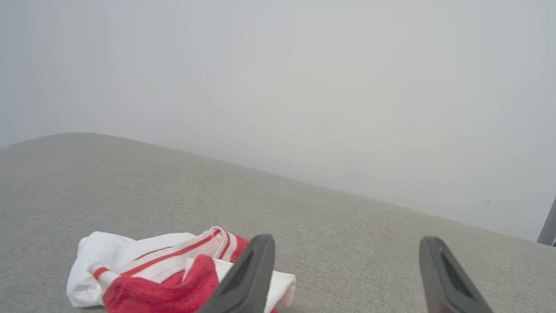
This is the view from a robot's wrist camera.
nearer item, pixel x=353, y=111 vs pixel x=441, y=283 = Pixel x=441, y=283
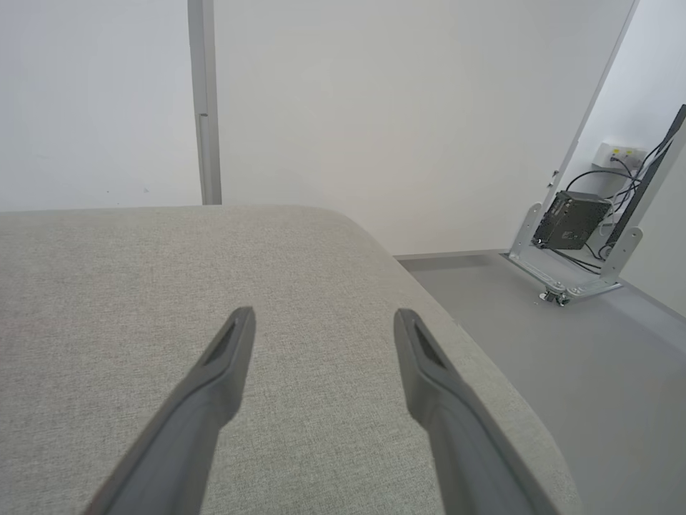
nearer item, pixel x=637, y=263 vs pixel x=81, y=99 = Pixel x=81, y=99
